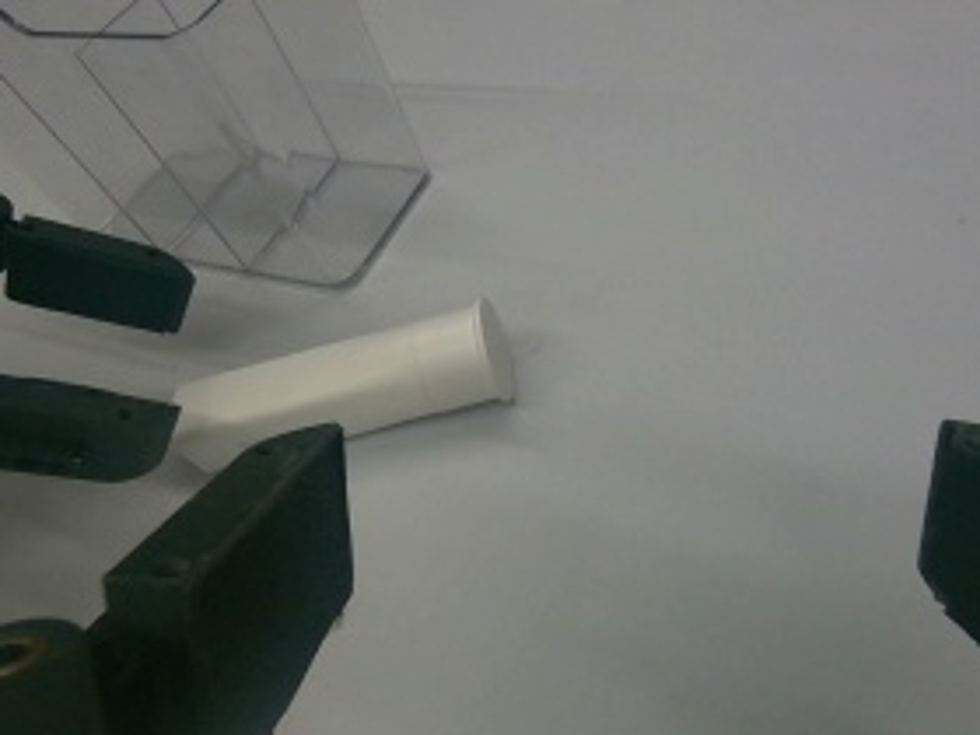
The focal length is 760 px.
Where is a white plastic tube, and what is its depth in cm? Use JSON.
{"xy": [379, 379], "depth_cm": 18.6}
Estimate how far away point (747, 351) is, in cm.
19.2
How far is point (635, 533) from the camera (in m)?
0.171
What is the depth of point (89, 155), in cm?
22.7
